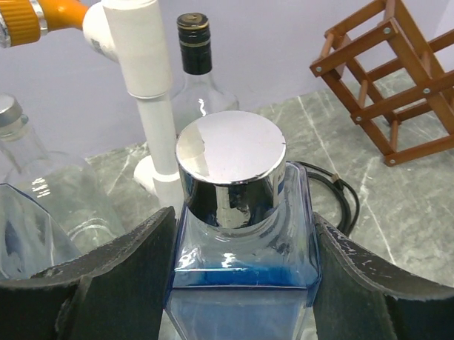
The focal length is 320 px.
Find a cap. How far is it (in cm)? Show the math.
Position in the image: (232, 142)
Edge pixels: (231, 111), (231, 227)
Size in the image = 227 - 111 = 116 px
Actual size: about 3.8 cm
Depth = focal length * actual size / size in the image = 320 * 3.8 / 116 = 10.5 cm
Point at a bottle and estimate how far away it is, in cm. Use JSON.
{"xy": [244, 279], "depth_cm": 10.5}
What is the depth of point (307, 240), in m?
0.118
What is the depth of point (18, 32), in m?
0.228
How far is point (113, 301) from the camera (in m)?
0.080
